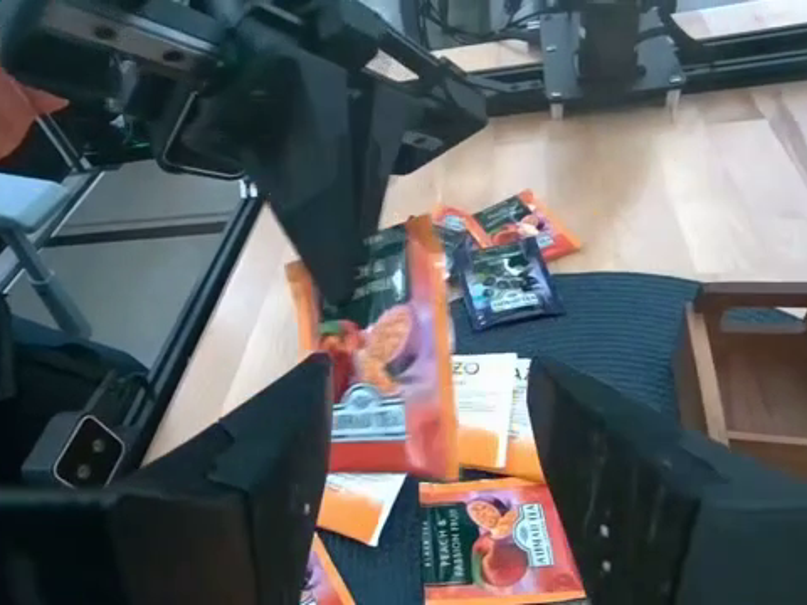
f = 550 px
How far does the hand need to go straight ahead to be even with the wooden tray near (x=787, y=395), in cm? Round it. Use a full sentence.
The axial distance from the jaws to the wooden tray near (x=787, y=395) is 17 centimetres.
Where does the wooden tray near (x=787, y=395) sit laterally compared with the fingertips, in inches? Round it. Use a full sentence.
The side offset from the fingertips to the wooden tray near (x=787, y=395) works out to 8 inches right.
